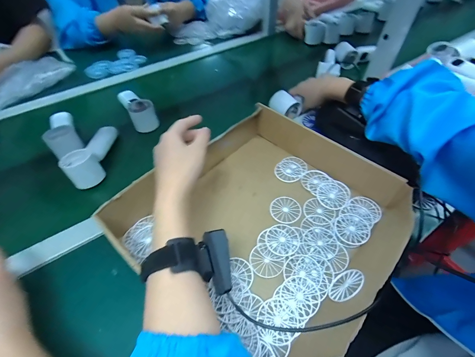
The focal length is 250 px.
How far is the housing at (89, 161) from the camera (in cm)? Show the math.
Opposite edges: (63, 172), (118, 131)
Real size ≈ 13.4 cm
Size in pixels = √((118 - 63)² + (172 - 131)²) = 69 px
Distance = focal length · real size / size in pixels = 250 · 13.4 / 69 = 48.6 cm
